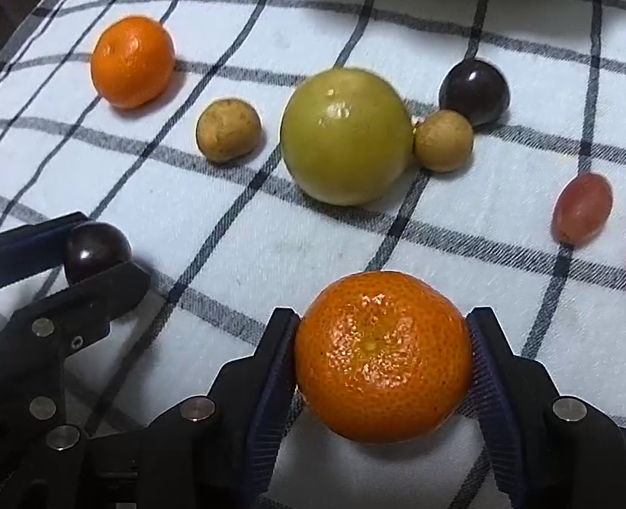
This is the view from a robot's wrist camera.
Input: Now find how far the dark plum at <476, 91> is from the point at <418, 151>. (Unit: millimeters)
Output: Around 32 millimeters.
Input: How much extra depth does the point at <174, 139> have over the orange mandarin at <382, 367>, in millimeters?
Output: My estimate is 110 millimeters.
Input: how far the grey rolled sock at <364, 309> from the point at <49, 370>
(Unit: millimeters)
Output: I can't find the grey rolled sock in this picture.
